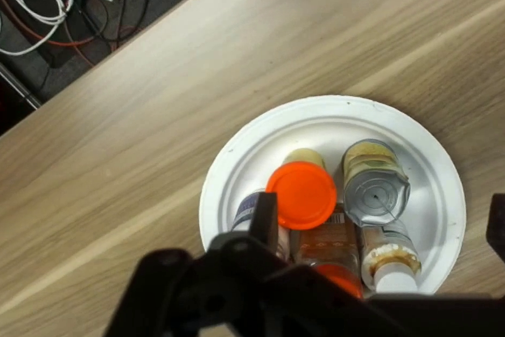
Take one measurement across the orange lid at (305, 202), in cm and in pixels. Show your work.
Physical size ≈ 5.0 cm
Edges: (290, 162), (315, 226)
Size in pixels = sqrt((315 - 290)^2 + (226 - 162)^2) = 69 px
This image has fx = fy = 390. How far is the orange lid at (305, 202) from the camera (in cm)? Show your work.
Depth = focal length * physical size / size in pixels = 390 * 5.0 / 69 = 28.3 cm
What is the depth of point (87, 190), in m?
0.346
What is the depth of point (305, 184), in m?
0.277
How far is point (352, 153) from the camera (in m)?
0.302
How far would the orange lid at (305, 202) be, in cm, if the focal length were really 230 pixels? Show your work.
Depth = focal length * physical size / size in pixels = 230 * 5.0 / 69 = 16.7 cm
